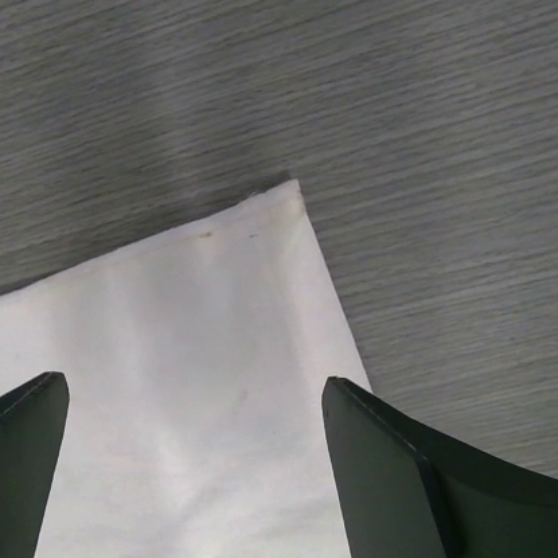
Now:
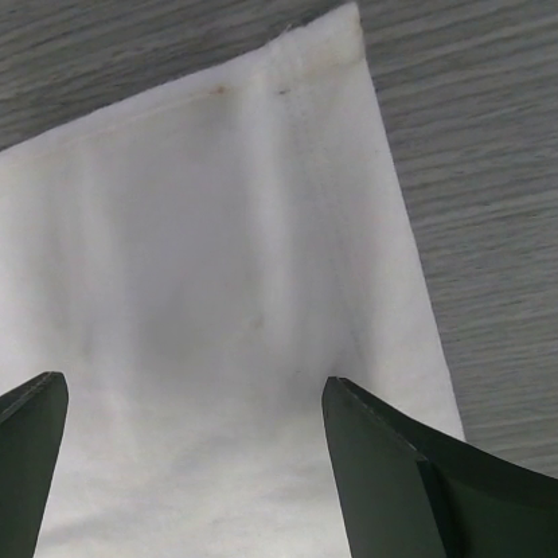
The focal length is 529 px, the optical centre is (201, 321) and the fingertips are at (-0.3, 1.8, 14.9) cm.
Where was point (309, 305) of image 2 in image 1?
[280, 381]
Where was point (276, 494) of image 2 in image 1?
[263, 532]
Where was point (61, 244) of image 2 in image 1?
[89, 343]
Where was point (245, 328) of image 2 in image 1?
[233, 400]
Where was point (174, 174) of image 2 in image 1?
[176, 291]
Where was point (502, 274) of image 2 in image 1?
[415, 354]
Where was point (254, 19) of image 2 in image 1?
[230, 186]
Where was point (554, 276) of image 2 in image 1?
[452, 354]
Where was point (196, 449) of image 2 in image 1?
[198, 499]
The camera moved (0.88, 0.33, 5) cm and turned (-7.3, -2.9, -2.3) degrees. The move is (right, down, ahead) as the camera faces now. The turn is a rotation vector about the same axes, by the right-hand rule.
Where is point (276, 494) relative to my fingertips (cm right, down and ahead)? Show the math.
Match in image 1: (263, 532)
Lens distortion: small
With the camera's turn undone = (263, 532) rotated by (7.3, 2.9, 2.3) degrees = (280, 461)
Disparity in y = 461 - 494 = -33 px
Pixels from centre = 461 - 321 = 140 px
Depth = (focal length × move down - pixels from centre × move ahead) / disparity = (529 × 0.33 - 140 × 5) / (-33) = (174.57 - 700) / (-33) = -525.43 / (-33) = 15.9 cm
Right of the camera = (x - centre x) × depth / focal length = (276 - 201) × 15.9 / 529 = 2.3 cm
Down from the camera = (y - centre y) × depth / focal length = (494 - 321) × 15.9 / 529 = 5.2 cm
Offset = (right, down, depth) - fingertips = (2.3, 5.2, 15.9) - (-0.3, 1.8, 14.9) = (2.6, 3.4, 1.0) cm
Would closing now pinch that exact spot? no
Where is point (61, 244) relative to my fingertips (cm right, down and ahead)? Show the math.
Match in image 1: (89, 343)
Lens distortion: small
With the camera's turn undone = (89, 343) rotated by (7.3, 2.9, 2.3) degrees = (117, 272)
Disparity in x = 117 - 61 = 56 px
Pixels from centre = 117 - 201 = -84 px
Depth = (focal length × move right - pixels from centre × move ahead) / disparity = (529 × 0.88 - (-84) × 5) / 56 = (465.52 - (-420)) / 56 = 885.52 / 56 = 15.8 cm
Right of the camera = (x - centre x) × depth / focal length = (61 - 201) × 15.8 / 529 = -4.2 cm
Down from the camera = (y - centre y) × depth / focal length = (244 - 321) × 15.8 / 529 = -2.3 cm
Offset = (right, down, depth) - fingertips = (-4.2, -2.3, 15.8) - (-0.3, 1.8, 14.9) = (-3.9, -4.1, 0.9) cm
Would closing now pinch that exact spot? no
